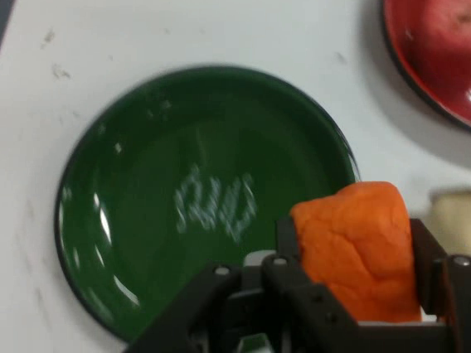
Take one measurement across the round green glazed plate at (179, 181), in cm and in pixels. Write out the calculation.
Actual span ≈ 22.3 cm
Edges: (60, 261), (311, 100)
Span in pixels = sqrt((311 - 60)^2 + (261 - 100)^2) = 298 px
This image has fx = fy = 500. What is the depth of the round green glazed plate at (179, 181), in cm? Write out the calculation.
Distance = focal length * actual span / span in pixels = 500 * 22.3 / 298 = 37.4 cm
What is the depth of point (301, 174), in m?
0.392
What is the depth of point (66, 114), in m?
0.425
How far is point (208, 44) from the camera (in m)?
0.438
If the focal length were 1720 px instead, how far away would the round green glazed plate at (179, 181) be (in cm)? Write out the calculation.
Distance = focal length * actual span / span in pixels = 1720 * 22.3 / 298 = 128.7 cm
